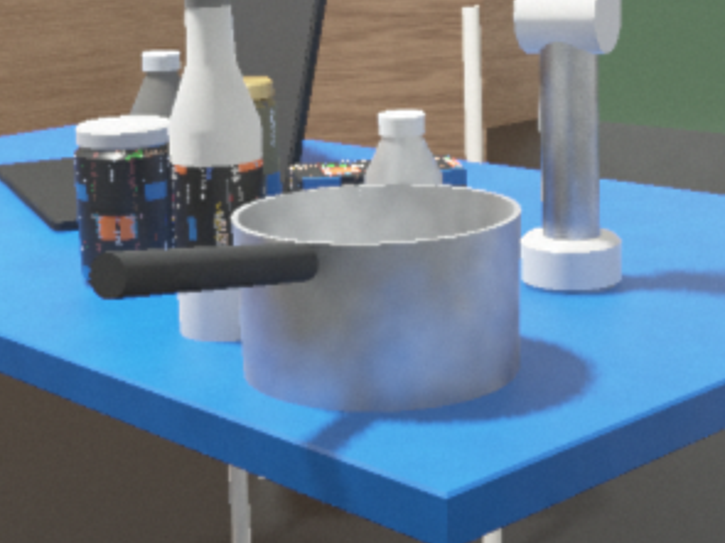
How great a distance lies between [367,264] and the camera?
0.83 meters

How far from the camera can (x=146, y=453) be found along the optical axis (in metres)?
2.88

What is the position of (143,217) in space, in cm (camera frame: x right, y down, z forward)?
(-15.9, -3.9, 110.8)

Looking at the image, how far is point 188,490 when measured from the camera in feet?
8.85

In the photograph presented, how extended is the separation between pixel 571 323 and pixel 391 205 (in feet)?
0.46

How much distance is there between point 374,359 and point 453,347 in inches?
1.75

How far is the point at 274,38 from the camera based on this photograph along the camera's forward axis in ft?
4.80

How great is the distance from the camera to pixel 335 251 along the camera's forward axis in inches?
32.55

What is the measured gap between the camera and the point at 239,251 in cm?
77.0

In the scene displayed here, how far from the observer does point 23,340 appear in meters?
1.00

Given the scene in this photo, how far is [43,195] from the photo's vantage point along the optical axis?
143.2cm

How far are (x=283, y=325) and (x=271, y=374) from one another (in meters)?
0.03

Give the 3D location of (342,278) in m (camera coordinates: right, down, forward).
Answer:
(-0.011, 0.004, 0.830)

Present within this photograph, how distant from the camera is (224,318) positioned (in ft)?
3.22

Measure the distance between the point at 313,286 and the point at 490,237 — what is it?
0.10 m

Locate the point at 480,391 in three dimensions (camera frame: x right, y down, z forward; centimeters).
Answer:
(6.5, 6.7, 86.7)
